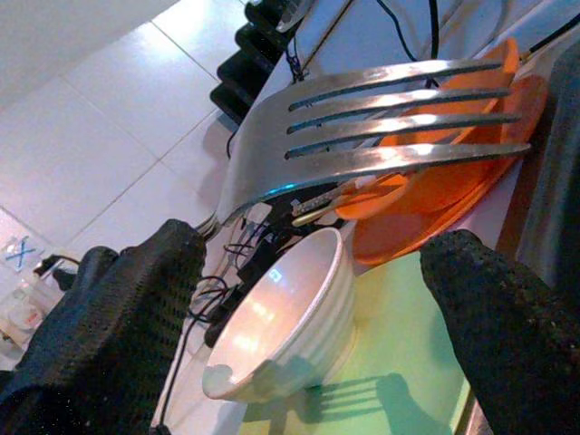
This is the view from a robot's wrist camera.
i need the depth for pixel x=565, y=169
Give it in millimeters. 230 millimeters
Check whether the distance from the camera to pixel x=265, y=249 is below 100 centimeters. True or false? true
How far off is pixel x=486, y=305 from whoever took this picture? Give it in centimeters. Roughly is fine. 7 centimeters
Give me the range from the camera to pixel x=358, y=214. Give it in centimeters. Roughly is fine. 31 centimeters
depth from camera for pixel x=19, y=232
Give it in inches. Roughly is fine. 26 inches
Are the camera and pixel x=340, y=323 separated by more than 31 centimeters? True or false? false
